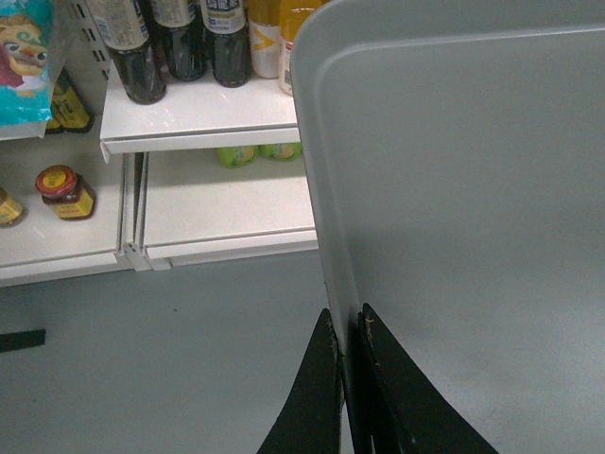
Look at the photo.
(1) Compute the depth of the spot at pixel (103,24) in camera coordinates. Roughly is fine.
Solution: About 52cm
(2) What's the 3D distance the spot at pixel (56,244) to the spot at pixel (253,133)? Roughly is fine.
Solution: About 50cm
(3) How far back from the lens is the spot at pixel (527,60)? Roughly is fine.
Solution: About 15cm
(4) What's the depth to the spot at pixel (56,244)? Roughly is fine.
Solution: About 79cm
